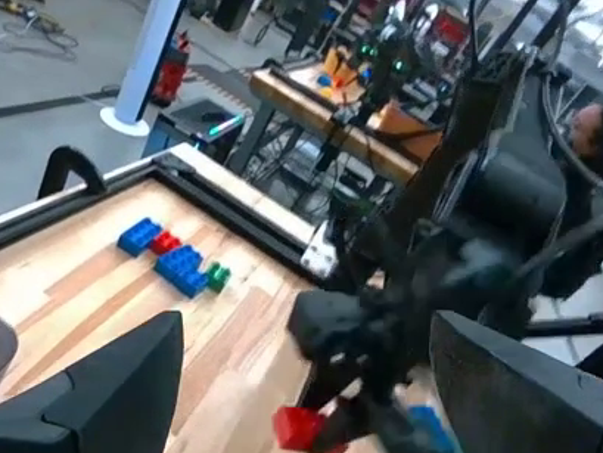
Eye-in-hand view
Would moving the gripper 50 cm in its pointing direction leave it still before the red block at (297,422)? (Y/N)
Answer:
N
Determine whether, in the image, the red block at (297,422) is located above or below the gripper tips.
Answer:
below
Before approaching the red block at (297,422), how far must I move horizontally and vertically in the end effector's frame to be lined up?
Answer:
right 1.3 cm; down 21.1 cm
